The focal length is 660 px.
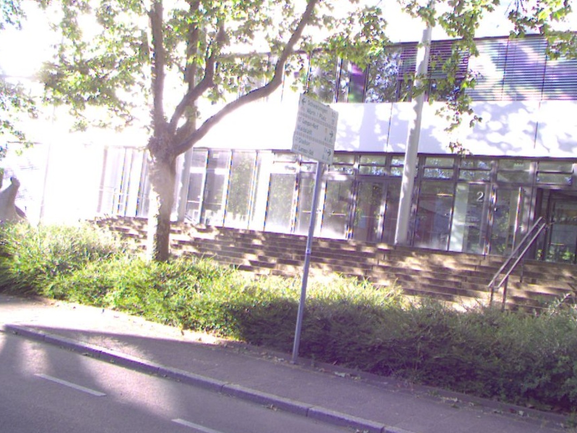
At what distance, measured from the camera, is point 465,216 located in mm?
22401

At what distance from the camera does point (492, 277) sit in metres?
15.7

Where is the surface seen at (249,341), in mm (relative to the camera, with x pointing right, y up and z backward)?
(-591, -1851, -10006)

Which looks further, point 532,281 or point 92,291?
point 532,281

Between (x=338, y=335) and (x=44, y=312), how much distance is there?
528 centimetres

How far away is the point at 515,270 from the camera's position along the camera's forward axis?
15.8m

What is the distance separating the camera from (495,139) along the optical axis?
21166mm

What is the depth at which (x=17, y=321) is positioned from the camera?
33.1 ft

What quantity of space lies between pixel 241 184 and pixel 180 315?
87.3 feet

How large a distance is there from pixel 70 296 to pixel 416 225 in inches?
531

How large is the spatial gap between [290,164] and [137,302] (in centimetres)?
1605

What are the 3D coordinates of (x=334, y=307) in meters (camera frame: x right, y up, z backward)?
(0.70, -1.31, -9.80)

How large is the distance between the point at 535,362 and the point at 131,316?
21.6ft

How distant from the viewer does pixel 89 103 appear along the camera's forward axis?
12.0 metres

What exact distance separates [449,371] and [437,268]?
8.40 meters

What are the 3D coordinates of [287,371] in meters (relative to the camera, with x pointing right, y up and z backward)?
(-0.01, -1.99, -8.69)

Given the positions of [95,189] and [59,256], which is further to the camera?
[95,189]

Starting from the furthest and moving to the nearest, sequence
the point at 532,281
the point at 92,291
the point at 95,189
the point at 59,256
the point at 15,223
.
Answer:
the point at 95,189, the point at 15,223, the point at 532,281, the point at 59,256, the point at 92,291

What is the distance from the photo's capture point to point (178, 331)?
1057 centimetres

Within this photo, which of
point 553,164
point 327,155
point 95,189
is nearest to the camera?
point 327,155

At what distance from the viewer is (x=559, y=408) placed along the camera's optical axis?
25.0ft

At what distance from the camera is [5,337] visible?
9305 millimetres

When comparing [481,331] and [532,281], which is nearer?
[481,331]
